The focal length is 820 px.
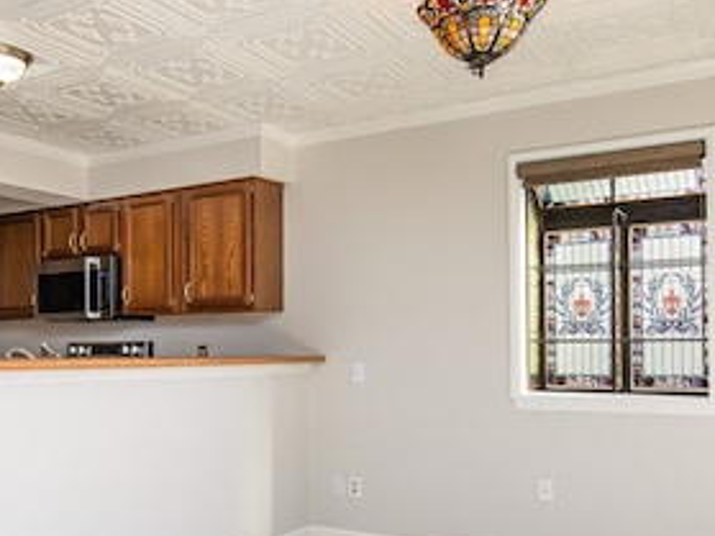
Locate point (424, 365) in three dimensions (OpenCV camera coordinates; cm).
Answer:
(35, 54, 449)

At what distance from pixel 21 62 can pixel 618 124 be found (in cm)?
271

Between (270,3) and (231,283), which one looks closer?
(270,3)

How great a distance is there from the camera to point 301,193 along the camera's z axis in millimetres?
4984

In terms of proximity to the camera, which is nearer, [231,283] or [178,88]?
[178,88]

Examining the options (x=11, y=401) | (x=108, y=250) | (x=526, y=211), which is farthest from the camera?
(x=108, y=250)

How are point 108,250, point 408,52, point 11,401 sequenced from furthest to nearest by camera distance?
1. point 108,250
2. point 408,52
3. point 11,401

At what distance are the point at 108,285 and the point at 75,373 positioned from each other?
2019mm

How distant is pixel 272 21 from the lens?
3313 millimetres

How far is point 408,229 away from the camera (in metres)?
4.61

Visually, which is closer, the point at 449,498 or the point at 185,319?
the point at 449,498

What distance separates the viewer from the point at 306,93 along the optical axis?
4.21 m

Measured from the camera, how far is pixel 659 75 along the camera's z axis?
3979mm

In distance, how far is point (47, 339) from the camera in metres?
5.95

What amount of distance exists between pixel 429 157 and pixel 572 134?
0.77 m

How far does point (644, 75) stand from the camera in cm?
401

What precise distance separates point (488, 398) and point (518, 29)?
83.6 inches

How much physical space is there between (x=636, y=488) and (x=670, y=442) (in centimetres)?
27

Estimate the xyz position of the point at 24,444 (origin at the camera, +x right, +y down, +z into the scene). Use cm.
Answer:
(-127, 67, 301)

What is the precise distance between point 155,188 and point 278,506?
2.11 metres

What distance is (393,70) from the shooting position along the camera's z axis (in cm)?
392

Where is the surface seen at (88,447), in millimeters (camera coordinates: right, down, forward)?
(-1122, 748, 3306)

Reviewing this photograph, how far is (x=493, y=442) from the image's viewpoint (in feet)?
14.0
